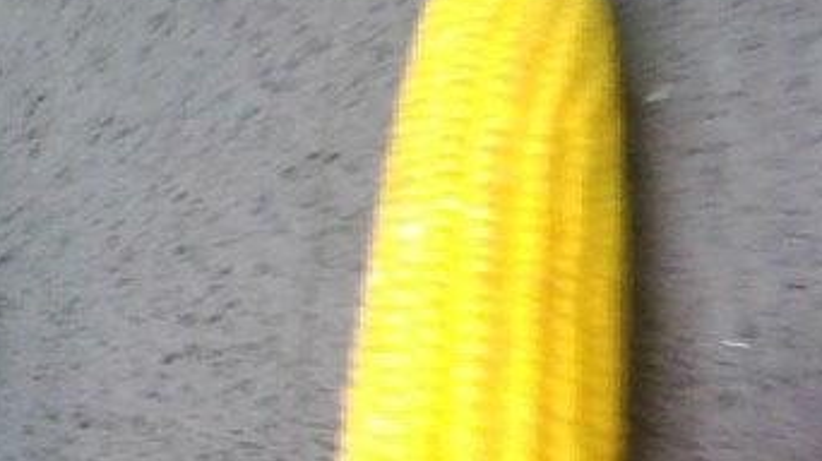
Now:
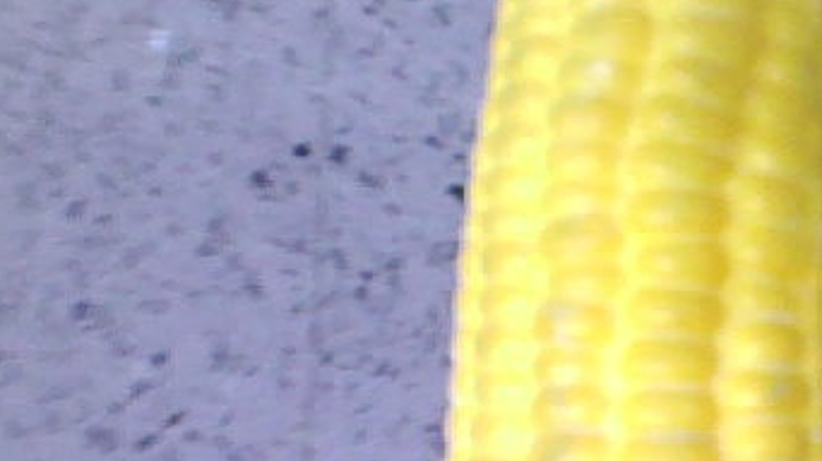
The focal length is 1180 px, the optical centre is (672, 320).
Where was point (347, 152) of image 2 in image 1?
[342, 161]
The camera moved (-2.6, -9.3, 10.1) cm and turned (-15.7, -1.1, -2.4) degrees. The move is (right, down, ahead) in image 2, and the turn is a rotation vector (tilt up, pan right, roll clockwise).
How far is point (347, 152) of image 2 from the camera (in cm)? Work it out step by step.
Same point in image 1: (342, 161)
Lens distortion: small
Without the rotation = (342, 161) rotated by (15.7, 1.1, 2.4) degrees = (355, -203)
Shift in y = -203 − 152 = -355 px
Pixels from centre = -203 − 320 = -523 px
Depth = (focal length × move down − pixels from centre × move ahead) / shift = (1180 × (-9.3) − (-523) × 10.1) / (-355) = (-10974 − (-5282.3)) / (-355) = -5691.7 / (-355) = 16.0 cm
